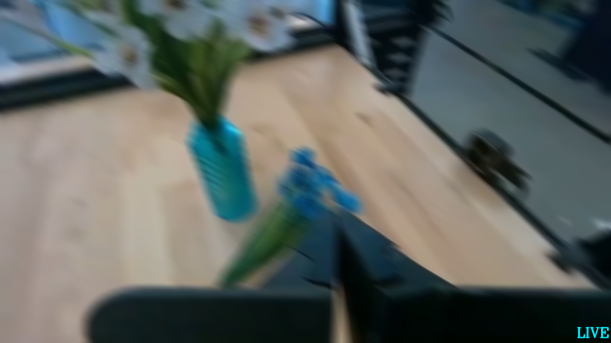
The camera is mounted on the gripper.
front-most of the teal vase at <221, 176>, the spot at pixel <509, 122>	the teal vase at <221, 176>
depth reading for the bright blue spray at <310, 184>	38.8 cm
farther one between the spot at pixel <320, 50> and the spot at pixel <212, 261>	the spot at pixel <320, 50>
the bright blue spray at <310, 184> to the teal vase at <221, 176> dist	10.8 cm
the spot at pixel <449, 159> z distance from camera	47.5 cm
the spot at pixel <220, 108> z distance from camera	28.6 cm
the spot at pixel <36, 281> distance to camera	34.7 cm
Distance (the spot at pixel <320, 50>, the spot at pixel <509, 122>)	190.7 cm
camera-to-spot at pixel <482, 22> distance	313.4 cm
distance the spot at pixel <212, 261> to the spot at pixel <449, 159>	37.1 cm
